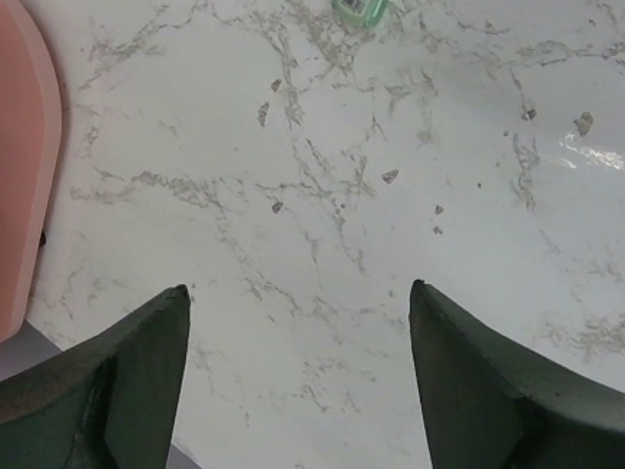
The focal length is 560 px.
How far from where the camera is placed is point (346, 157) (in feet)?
1.099

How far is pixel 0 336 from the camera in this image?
582 mm

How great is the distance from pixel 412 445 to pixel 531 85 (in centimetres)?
24.7

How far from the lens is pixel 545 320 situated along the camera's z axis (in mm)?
307

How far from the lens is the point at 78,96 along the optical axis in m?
0.439

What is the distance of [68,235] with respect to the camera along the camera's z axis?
50.8 centimetres

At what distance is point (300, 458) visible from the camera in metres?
0.448

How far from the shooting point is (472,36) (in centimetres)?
27.6

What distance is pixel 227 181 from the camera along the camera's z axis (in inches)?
15.30

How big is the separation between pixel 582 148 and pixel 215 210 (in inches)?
9.50

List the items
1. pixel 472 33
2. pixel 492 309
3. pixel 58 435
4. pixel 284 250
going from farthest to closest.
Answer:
1. pixel 284 250
2. pixel 492 309
3. pixel 472 33
4. pixel 58 435

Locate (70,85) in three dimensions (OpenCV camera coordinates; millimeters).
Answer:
(-192, -118, 438)

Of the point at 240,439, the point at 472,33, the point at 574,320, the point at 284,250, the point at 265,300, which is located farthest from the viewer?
the point at 240,439

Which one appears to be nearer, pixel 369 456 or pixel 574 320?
pixel 574 320

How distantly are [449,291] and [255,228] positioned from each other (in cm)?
13.9

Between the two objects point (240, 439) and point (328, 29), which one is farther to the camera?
point (240, 439)

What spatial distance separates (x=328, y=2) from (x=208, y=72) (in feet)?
0.326

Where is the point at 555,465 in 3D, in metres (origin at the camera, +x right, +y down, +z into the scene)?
(0.027, 0.026, 0.064)

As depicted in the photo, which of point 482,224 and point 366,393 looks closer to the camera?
point 482,224

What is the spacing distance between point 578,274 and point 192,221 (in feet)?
0.862

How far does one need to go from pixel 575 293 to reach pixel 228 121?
23.3 cm

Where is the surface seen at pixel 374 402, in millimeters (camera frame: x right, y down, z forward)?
(43, 115, 389)

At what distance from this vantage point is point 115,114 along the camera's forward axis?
0.423m
